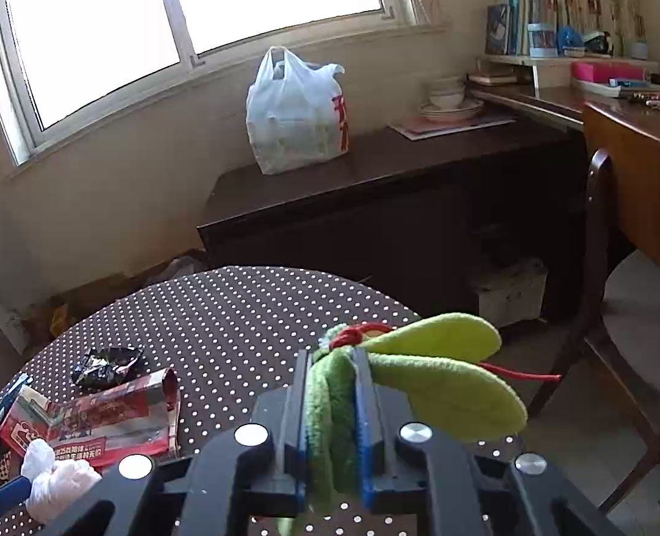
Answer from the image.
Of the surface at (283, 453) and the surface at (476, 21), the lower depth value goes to the surface at (283, 453).
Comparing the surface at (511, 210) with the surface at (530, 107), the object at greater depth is the surface at (511, 210).
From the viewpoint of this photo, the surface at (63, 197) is 107.2 centimetres away.
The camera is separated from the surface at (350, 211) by 78.3 centimetres.
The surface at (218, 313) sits 37.1 centimetres from the camera.
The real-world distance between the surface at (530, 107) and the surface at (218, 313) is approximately 79.0 centimetres.
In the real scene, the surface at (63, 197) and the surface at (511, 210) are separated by 141.1 centimetres, point to point.
